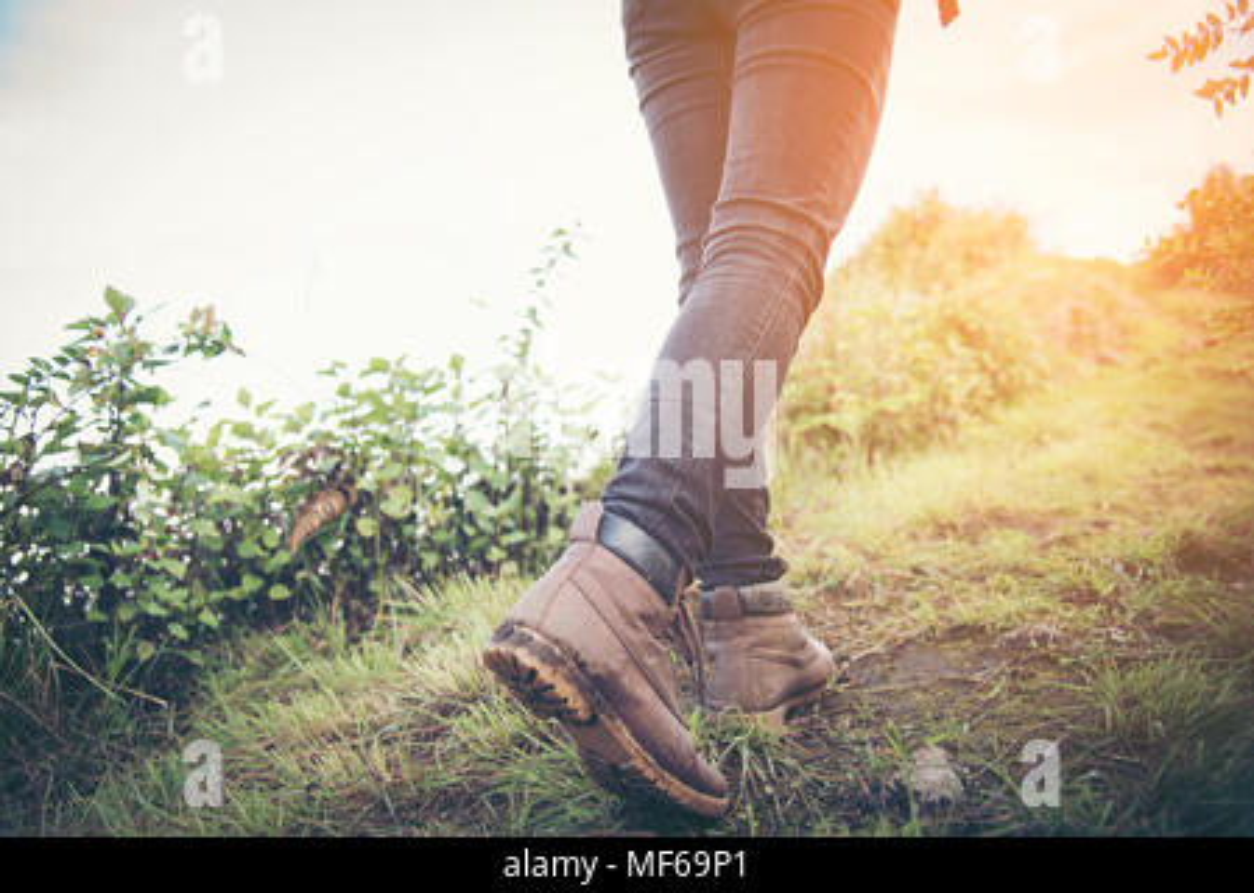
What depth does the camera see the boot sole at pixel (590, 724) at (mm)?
655 mm

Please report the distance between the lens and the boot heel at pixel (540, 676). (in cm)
63.2 cm

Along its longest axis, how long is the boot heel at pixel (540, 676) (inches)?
3.9 in

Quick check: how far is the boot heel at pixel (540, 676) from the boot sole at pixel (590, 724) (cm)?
6.2 cm

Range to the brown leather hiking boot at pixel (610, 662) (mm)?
653 mm

